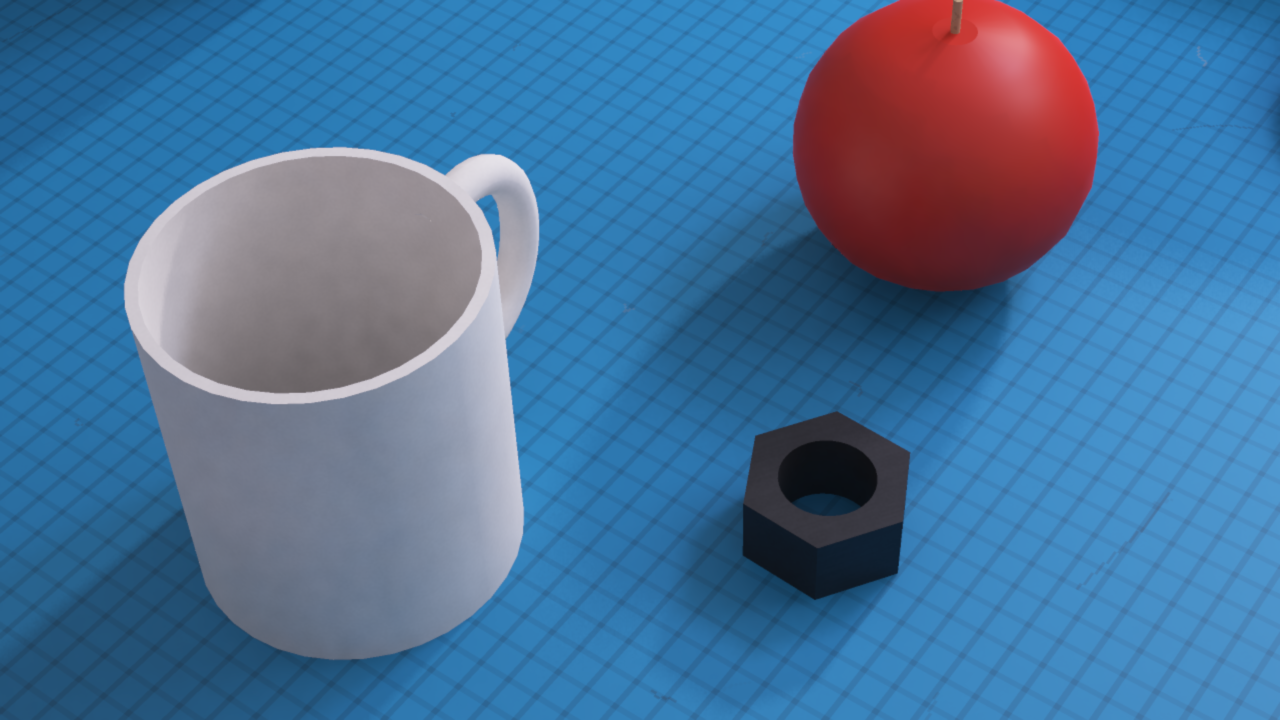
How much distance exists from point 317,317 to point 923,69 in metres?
0.166

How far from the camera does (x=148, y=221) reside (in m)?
0.612

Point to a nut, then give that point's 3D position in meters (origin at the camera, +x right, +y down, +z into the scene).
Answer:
(825,469), at (0.047, 0.028, 0.526)

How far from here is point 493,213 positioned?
0.610 m

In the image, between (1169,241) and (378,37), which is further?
(378,37)

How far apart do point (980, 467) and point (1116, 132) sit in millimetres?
143

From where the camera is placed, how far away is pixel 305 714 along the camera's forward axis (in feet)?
1.610

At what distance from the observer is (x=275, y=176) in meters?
0.492

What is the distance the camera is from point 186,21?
679mm

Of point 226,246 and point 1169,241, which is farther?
point 1169,241

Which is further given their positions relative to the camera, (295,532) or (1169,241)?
(1169,241)

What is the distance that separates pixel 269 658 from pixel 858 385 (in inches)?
6.71

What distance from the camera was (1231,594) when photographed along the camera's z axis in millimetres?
507

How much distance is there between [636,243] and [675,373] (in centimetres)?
5.3

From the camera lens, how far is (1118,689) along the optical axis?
1.604ft

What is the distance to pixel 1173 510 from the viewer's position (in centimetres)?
52.6

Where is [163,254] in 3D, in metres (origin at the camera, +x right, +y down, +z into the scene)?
(-0.109, -0.024, 0.478)

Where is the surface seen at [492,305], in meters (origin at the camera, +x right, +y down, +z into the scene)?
(-0.033, -0.012, 0.463)
